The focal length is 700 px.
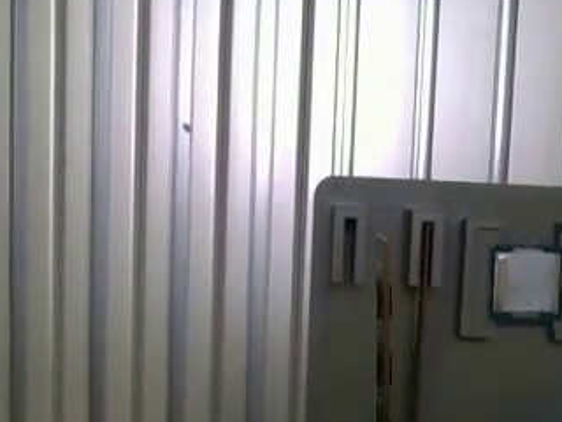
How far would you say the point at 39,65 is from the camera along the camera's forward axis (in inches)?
13.73

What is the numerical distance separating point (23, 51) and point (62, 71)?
2.0 cm

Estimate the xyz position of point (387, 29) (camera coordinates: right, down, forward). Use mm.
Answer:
(52, -88, 343)

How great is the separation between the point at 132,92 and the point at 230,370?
14.5 centimetres

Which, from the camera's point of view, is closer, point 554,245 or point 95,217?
point 554,245

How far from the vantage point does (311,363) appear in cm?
34.0

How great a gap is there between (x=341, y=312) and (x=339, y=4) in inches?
5.89

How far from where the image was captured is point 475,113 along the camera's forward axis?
342 millimetres

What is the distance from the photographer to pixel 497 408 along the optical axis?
0.34m

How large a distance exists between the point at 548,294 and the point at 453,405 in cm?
7.2

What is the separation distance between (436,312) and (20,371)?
21.1cm

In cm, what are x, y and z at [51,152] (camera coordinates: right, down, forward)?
(-11.1, -2.8, 34.9)

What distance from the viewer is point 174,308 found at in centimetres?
34.9

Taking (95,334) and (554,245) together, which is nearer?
(554,245)

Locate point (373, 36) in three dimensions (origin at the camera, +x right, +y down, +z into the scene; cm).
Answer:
(4.5, -8.5, 34.4)

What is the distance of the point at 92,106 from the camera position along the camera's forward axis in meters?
0.35

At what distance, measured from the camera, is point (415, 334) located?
33.1cm

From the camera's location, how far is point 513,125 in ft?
1.12

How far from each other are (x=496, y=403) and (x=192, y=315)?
15.8cm

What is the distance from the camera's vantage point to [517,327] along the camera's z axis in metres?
0.33
